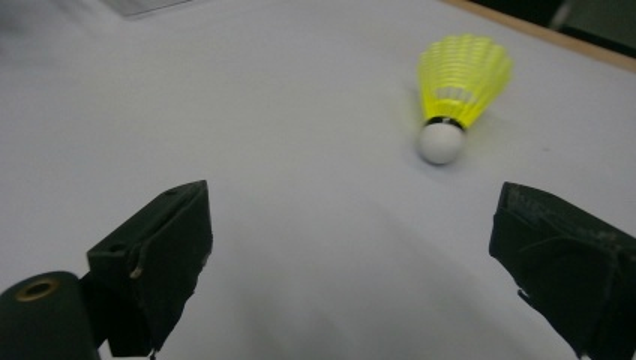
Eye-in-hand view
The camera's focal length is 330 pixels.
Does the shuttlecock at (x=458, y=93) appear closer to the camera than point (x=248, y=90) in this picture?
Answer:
Yes
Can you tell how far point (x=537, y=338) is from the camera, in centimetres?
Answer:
14.8
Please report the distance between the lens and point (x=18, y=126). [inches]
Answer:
8.5
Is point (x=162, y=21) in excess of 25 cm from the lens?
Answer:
Yes
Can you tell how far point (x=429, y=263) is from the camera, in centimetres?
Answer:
17.0
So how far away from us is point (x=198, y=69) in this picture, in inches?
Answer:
10.7
